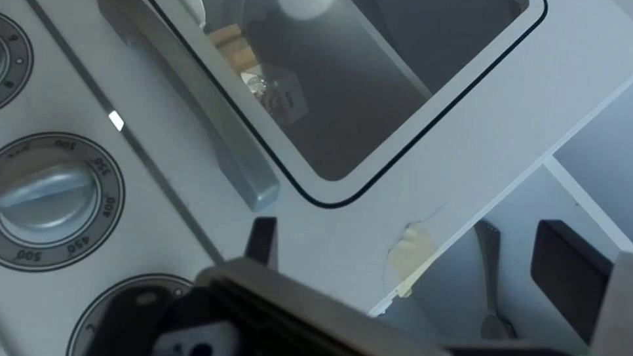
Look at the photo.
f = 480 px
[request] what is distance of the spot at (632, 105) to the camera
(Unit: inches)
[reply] Close to 12.8 in.
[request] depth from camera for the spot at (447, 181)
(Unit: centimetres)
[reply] I'd estimate 23.5 cm.
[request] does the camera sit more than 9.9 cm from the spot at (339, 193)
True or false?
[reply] true
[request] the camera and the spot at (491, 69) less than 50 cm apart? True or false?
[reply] true
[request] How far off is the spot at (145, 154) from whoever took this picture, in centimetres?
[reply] About 21.1 cm from the camera.
